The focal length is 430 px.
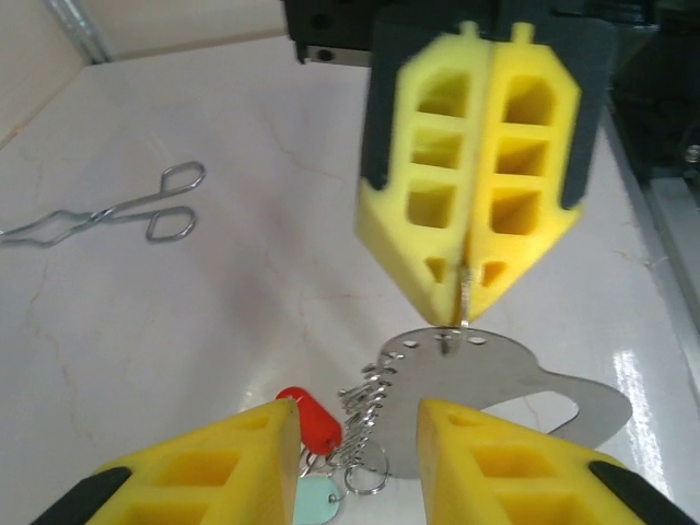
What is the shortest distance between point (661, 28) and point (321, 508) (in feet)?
1.255

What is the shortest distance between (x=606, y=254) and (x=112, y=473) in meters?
0.299

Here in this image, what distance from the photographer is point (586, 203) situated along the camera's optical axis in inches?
12.16

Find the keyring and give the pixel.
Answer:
[492,383]

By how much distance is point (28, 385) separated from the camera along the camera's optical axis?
309mm

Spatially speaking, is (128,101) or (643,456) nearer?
(643,456)

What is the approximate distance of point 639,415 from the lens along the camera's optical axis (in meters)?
0.217

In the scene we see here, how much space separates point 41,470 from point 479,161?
0.317 metres

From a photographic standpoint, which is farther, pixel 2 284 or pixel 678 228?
pixel 2 284

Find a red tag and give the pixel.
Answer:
(311, 420)

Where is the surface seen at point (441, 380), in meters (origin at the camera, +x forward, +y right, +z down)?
(0.121, 0.025, 0.033)

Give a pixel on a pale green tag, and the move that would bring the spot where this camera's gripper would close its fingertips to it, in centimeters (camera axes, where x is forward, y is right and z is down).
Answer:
(317,503), offset (12.4, -1.8, 8.9)

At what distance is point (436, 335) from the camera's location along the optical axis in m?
0.105

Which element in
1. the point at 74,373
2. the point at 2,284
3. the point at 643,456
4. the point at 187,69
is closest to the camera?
the point at 643,456

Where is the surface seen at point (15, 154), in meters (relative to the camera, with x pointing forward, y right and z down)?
(0.544, -0.428, -0.137)

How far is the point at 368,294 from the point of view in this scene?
0.298 metres

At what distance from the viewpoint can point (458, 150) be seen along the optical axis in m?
0.094

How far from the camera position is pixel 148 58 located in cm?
66.0

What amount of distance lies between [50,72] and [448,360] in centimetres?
82.2

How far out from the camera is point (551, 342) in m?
0.250
